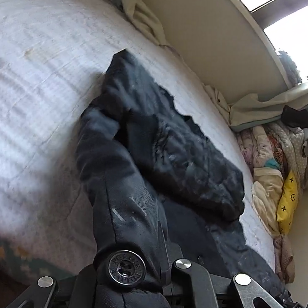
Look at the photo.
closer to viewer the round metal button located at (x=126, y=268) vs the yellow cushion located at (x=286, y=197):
The round metal button
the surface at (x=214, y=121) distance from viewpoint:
34.9 in
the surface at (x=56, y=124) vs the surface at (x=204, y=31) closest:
The surface at (x=56, y=124)
